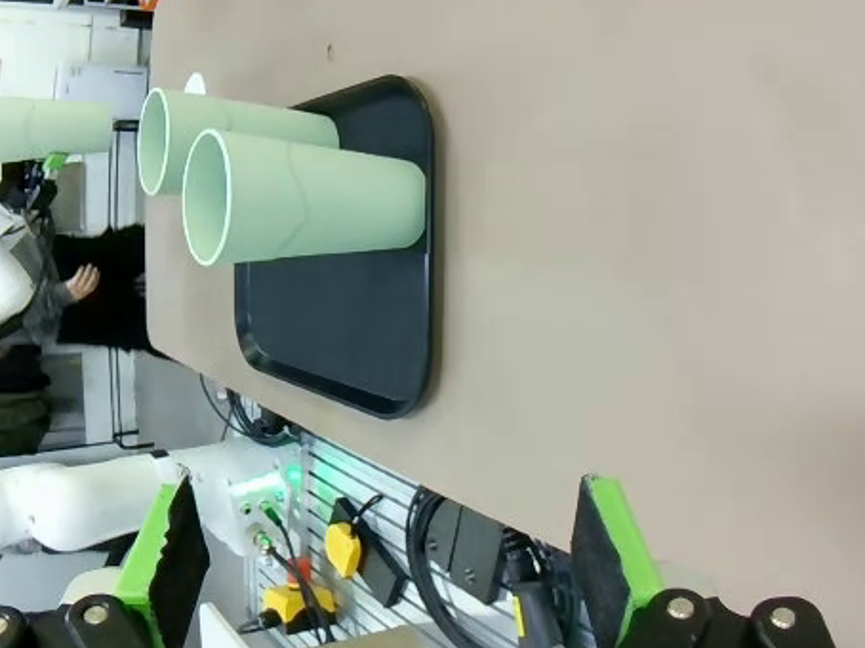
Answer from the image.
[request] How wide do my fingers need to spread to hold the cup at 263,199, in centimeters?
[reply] ~7.1 cm
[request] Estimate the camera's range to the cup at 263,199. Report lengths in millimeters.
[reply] ~407 mm
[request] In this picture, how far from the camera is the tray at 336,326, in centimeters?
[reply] ~61.2 cm
